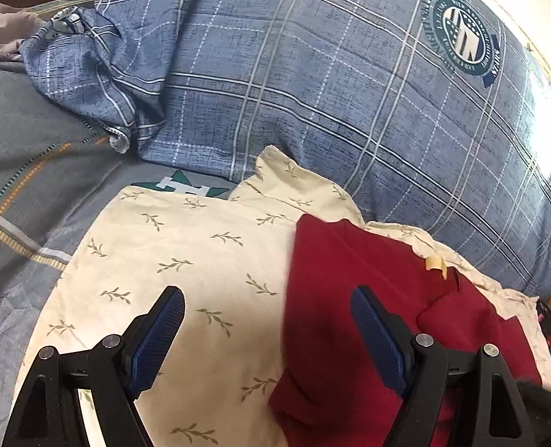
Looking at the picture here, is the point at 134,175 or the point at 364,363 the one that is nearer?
the point at 364,363

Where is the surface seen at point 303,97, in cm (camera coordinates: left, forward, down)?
(-3.2, 25.4, -13.7)

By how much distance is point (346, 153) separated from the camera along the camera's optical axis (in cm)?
27.8

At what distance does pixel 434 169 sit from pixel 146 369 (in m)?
0.350

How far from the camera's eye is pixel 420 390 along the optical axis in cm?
4.9

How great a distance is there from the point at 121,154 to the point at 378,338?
300mm

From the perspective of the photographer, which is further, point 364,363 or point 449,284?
point 449,284

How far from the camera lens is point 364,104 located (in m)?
0.256

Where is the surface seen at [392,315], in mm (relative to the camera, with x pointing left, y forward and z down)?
(-44, 85, 35)

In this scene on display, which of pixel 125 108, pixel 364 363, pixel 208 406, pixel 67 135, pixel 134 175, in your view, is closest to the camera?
pixel 208 406

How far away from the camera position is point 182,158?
28.9 centimetres

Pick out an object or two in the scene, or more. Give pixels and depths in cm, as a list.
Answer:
- cream cloth (190,252): 19.1 cm

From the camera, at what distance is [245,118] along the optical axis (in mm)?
264

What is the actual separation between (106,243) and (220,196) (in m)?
0.138

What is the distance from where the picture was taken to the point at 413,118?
259 millimetres

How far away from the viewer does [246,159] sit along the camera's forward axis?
0.299 meters

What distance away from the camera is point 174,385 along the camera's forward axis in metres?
0.119

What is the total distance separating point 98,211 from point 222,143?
0.526ft
